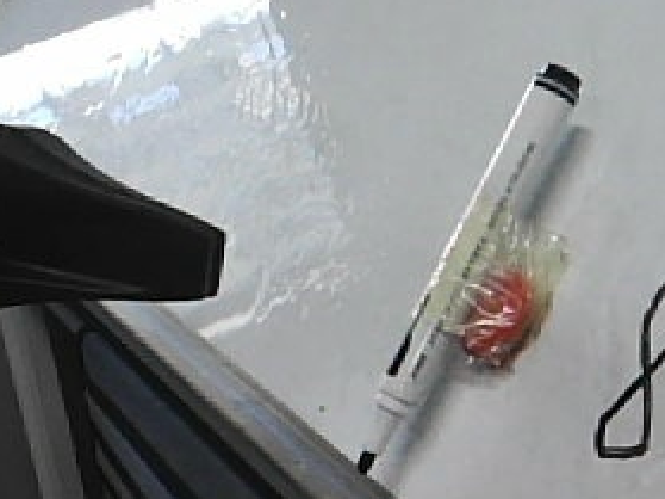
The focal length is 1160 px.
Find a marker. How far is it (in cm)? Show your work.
Location: (523, 156)
Edges: (364, 470), (567, 70)
Size in pixels = sqrt((567 - 364)^2 + (470 - 70)^2) = 449 px
Real size ≈ 14.5 cm
Depth = focal length * real size / size in pixels = 1160 * 14.5 / 449 = 37.5 cm
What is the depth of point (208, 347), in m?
0.49
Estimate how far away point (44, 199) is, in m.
0.34
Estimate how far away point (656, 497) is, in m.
0.32
